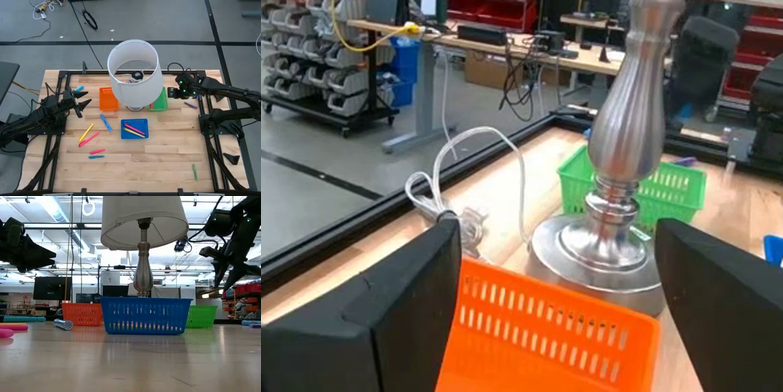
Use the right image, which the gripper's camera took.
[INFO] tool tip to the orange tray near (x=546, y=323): 0.204 metres
